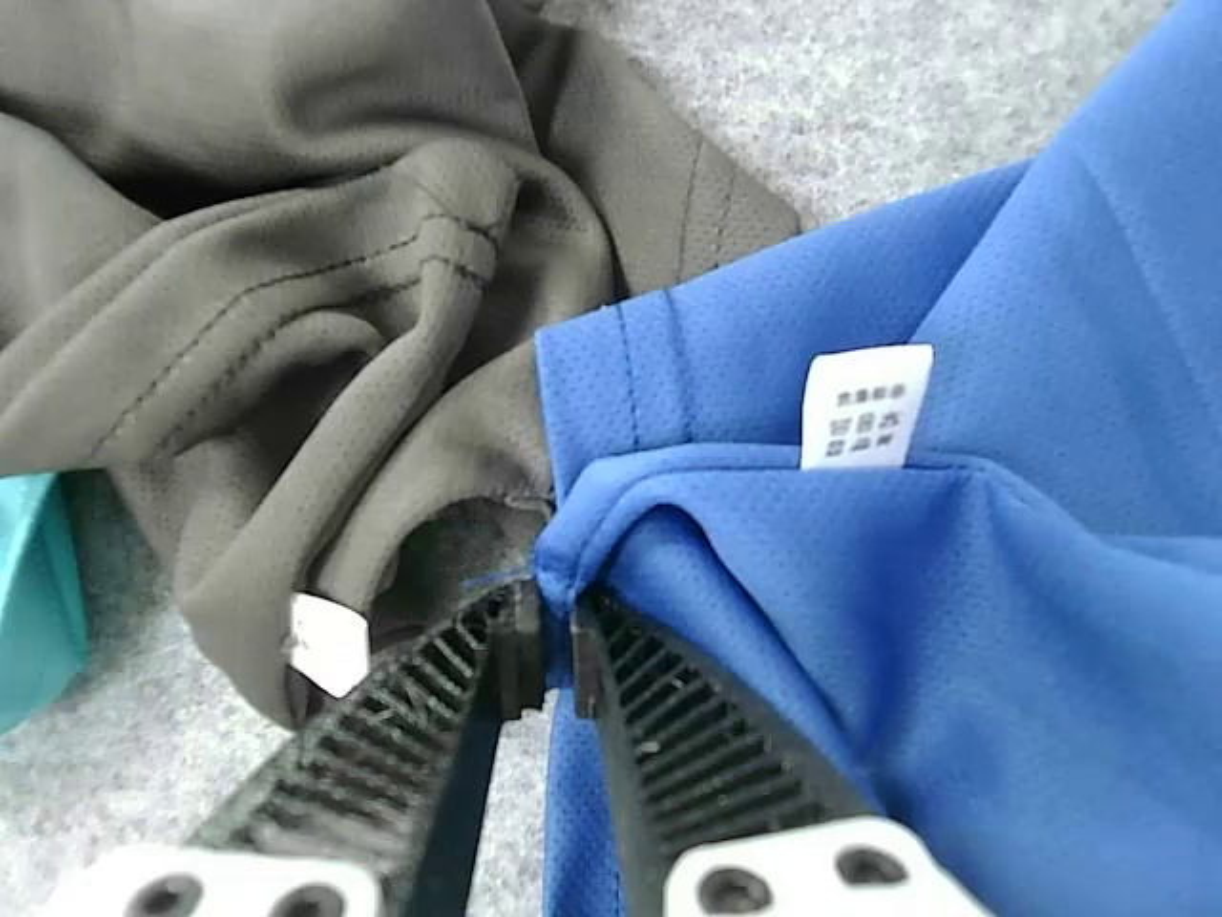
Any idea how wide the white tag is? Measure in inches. 0.5 in
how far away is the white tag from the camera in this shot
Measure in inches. 3.7 in
